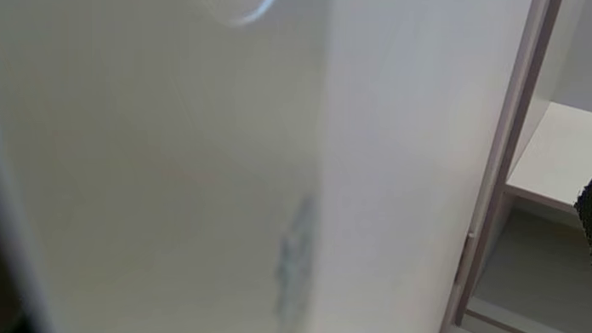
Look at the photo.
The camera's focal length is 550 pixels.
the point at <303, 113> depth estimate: 24.6 centimeters
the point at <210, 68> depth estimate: 17.1 centimeters
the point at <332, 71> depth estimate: 26.4 centimeters
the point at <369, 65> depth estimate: 30.8 centimeters
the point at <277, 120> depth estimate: 22.5 centimeters
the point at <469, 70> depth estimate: 56.5 centimeters
